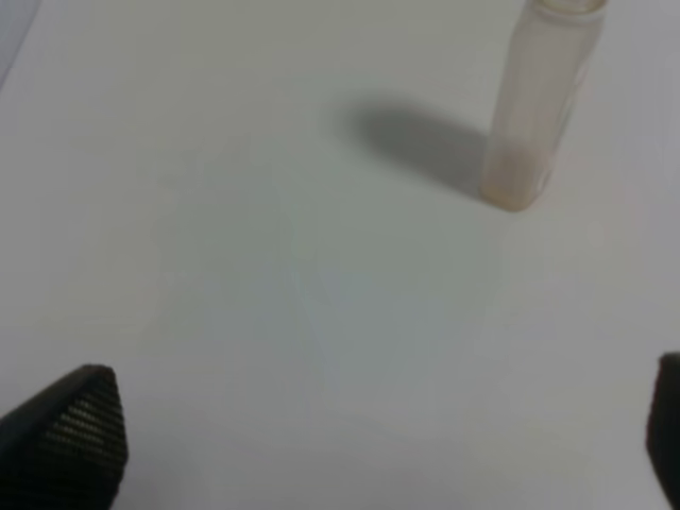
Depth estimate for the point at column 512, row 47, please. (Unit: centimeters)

Approximately 32.8 cm.

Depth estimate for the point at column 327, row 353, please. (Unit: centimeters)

Approximately 33.7 cm.

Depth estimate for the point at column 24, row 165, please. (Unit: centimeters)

Approximately 43.4 cm.

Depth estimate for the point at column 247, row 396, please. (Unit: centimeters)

Approximately 32.2 cm.

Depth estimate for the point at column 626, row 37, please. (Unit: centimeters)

Approximately 50.9 cm.

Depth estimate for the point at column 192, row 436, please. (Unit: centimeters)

Approximately 31.0 cm.

